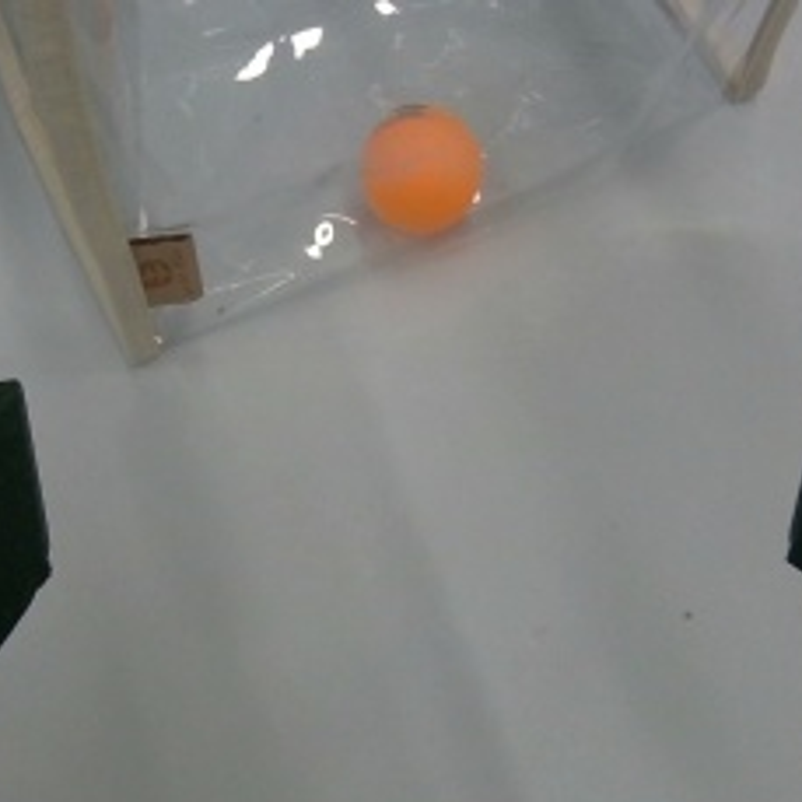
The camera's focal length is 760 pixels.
How wide is the orange ball from the gripper's point of view? Roughly is fine.
=> Just about 43 mm.
Need depth of the orange ball from the camera. Roughly is fine.
=> The depth is 258 mm.
